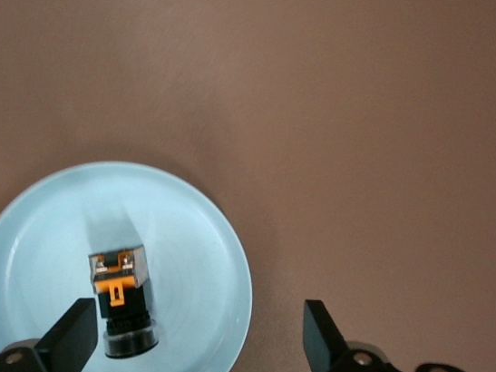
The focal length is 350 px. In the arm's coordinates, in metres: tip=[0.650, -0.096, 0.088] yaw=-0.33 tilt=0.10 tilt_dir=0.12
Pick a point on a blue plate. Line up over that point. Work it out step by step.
Blue plate: pixel (31, 272)
Spot straight below the gripper: (196, 270)
Gap right in the image ≈ -0.115 m
Gap up in the image ≈ 0.002 m
Image right, in the arm's axes = (cos(yaw), sin(yaw)) = (cos(-0.33), sin(-0.33)) = (0.946, -0.324)
Image up, in the arm's axes = (-sin(yaw), cos(yaw)) = (0.324, 0.946)
Move = gap right × image right + gap up × image up = -0.115 × (0.946, -0.324) + 0.002 × (0.324, 0.946) = (-0.108, 0.039) m
Target = tip + move = (0.650, -0.096) + (-0.108, 0.039) = (0.542, -0.057) m
Distance to move = √((-0.108)² + 0.039²) = 0.115 m
Lined up before moving (within 0.02 m)? 0.115 ≥ 0.02, so no
